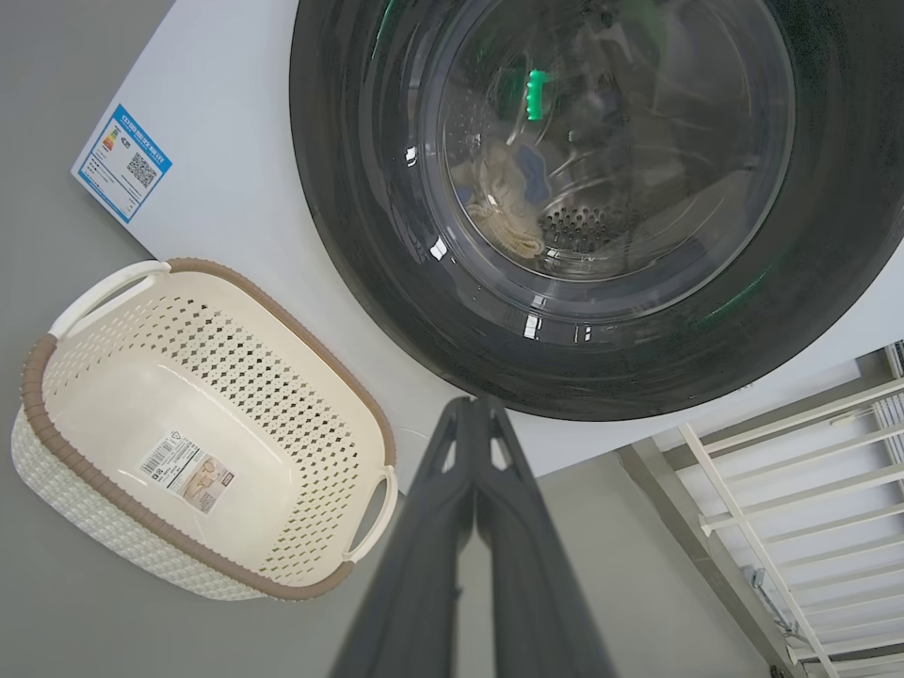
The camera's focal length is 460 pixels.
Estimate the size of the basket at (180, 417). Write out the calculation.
Actual size ≈ 28.4 cm
Edges: (59, 317), (353, 562)
Size in the image = √((353 − 59)² + (562 − 317)²) = 383 px
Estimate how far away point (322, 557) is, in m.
0.412
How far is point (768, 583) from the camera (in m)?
1.618
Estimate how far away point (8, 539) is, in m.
0.322
